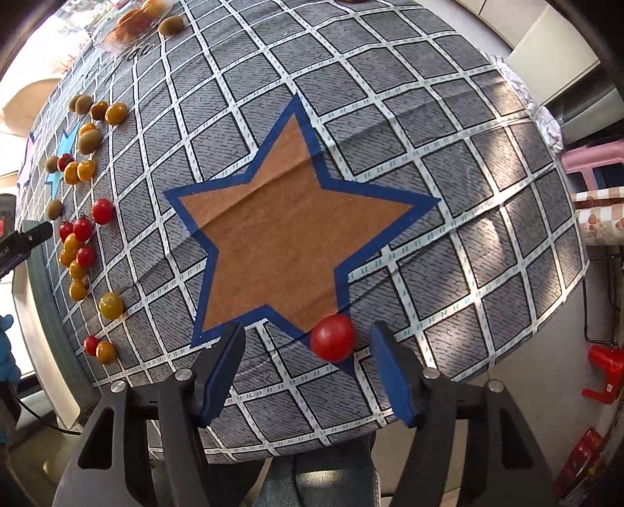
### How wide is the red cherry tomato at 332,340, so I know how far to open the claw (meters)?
Around 0.024 m, I'd say.

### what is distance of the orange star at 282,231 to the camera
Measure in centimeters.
Roughly 12.6 cm.

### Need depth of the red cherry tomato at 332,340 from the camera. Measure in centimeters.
Depth: 11.1 cm.

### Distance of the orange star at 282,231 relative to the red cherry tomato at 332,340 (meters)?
I'd say 0.061 m.

